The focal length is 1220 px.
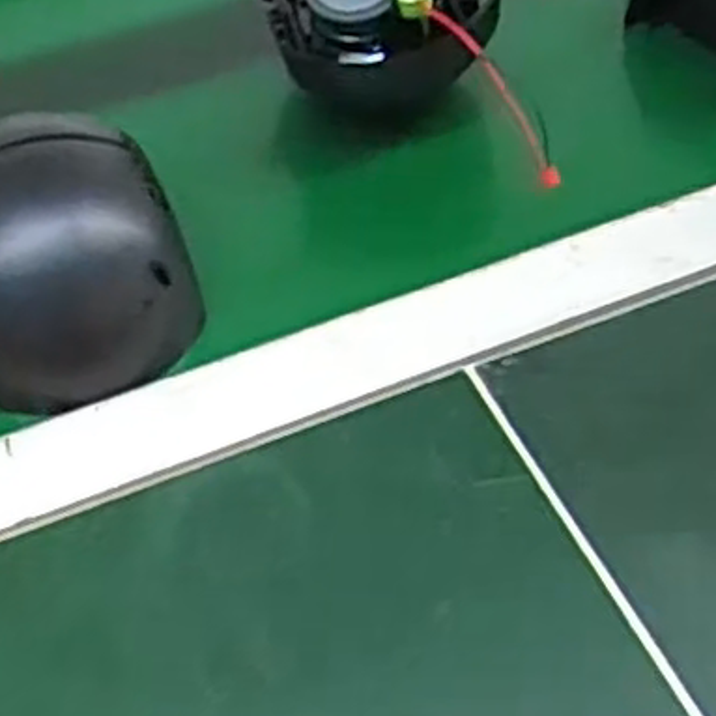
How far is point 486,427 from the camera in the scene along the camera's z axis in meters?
0.425

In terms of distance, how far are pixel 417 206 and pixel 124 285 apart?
166 millimetres

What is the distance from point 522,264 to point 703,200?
0.272 feet

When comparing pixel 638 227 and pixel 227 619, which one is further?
pixel 638 227

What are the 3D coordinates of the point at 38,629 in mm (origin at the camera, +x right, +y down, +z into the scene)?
(-100, 85, 382)

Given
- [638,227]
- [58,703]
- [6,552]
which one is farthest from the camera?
[638,227]

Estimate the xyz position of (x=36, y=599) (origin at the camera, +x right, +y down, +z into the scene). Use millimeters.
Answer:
(-103, 77, 389)

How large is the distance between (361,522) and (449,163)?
0.707 ft

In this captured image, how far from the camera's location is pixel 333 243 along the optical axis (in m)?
0.570

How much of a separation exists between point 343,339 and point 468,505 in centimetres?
8.8

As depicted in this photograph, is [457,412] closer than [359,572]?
No

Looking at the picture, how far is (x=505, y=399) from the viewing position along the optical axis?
0.434m

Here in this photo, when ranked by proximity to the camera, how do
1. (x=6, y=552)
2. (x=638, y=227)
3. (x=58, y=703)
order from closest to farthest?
(x=58, y=703) < (x=6, y=552) < (x=638, y=227)

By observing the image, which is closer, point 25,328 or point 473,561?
point 473,561

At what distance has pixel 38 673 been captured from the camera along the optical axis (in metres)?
0.371

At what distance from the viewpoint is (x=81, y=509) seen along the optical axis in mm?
412

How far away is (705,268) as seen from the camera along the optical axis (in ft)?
1.540

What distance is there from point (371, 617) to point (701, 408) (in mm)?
145

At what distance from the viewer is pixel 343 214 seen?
1.856 ft

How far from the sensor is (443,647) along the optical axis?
36.5 cm

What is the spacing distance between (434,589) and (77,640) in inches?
4.42

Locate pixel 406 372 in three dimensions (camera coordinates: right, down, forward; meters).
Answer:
(0.018, 0.005, 0.437)

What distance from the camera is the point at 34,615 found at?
38.5 cm
